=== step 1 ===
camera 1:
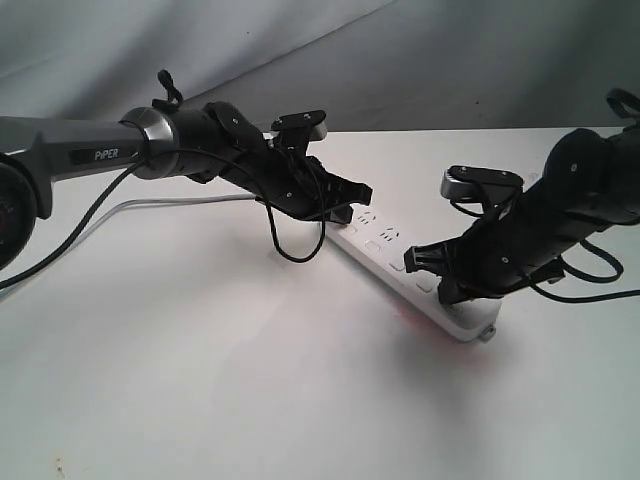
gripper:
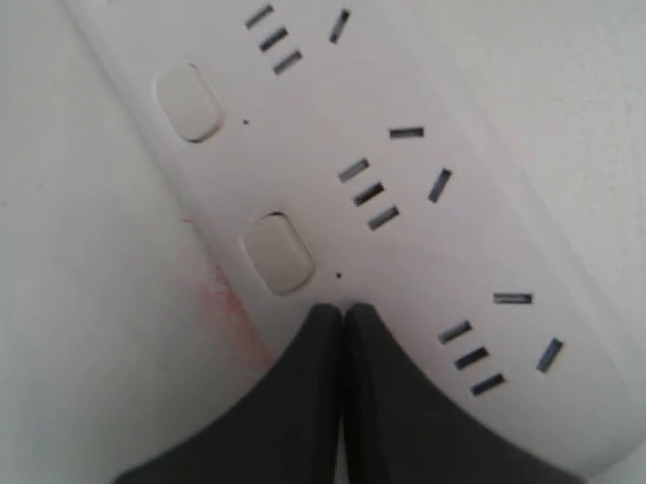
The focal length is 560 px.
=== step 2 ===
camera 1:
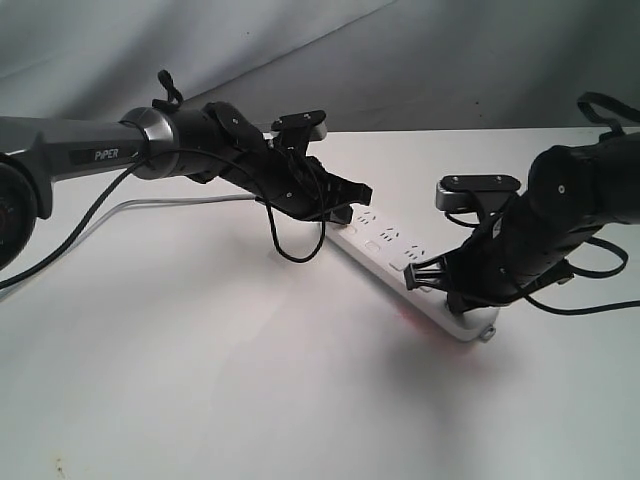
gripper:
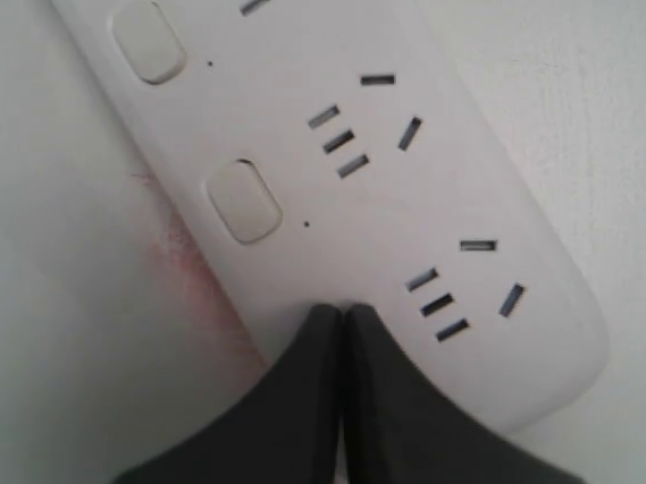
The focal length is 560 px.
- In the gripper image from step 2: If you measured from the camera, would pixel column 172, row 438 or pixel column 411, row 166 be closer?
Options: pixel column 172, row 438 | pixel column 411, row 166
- pixel column 411, row 166
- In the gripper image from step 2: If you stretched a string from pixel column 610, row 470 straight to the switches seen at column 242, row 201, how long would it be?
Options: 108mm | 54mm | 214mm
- 108mm
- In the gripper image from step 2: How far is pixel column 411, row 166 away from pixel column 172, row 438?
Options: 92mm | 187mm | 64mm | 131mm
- 92mm
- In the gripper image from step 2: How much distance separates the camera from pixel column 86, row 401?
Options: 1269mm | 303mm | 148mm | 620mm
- 148mm
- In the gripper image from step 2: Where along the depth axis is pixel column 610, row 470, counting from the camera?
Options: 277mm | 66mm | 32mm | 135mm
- 135mm
